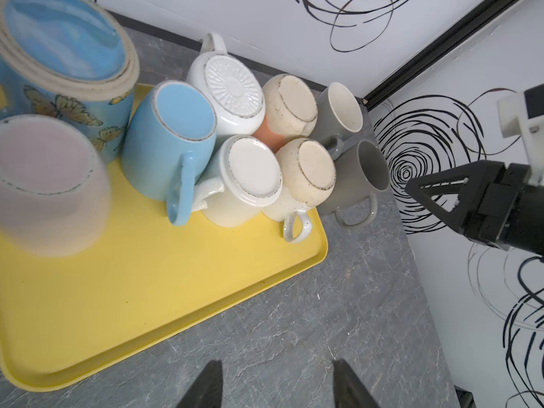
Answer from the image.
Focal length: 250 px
**In normalised coordinates running from -1 at the left edge to +1 at the right edge, is the grey mug seen at (355, 173)'s horizontal coordinate positive or negative?**
positive

**In a depth image where larger numbers mean farther from the camera, which would have the larger value, the cream mug seen at (35, 167) or the grey mug seen at (355, 173)?**
the grey mug

**Which direction, right or left, in the image should the blue mug seen at (171, 131) be carried to place it onto the cream mug seen at (35, 167)?**
left

**Suppose the grey mug seen at (355, 173) gets bumped rightward in the photo. Does that move it toward the centre?**
no

**With view-space z negative in front of the camera, would the cream mug seen at (35, 167) or the grey mug seen at (355, 173) have a z of greater magnitude? Answer the grey mug seen at (355, 173) or the cream mug seen at (35, 167).**
the grey mug

**For a person standing opposite the camera and facing it, which side of the blue mug seen at (171, 131) is the cream mug seen at (35, 167) on from their point of view, left or right?**
right

